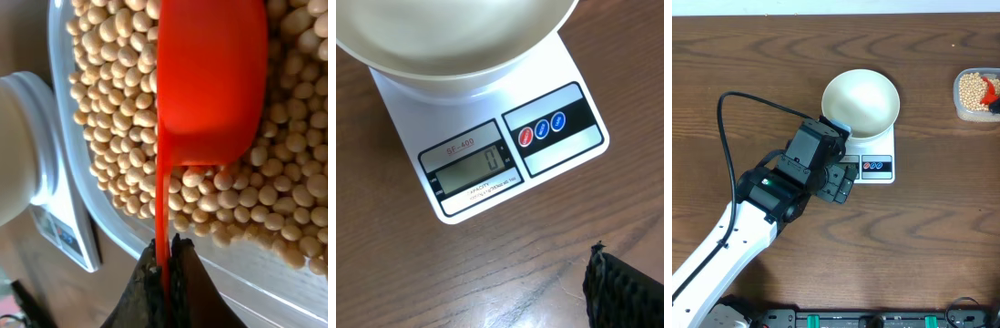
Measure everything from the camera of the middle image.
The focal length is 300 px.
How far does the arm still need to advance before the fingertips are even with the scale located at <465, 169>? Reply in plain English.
13.5 centimeters in the pointing direction.
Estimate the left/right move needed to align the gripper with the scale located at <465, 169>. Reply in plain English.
0.6 centimeters to the right, roughly.
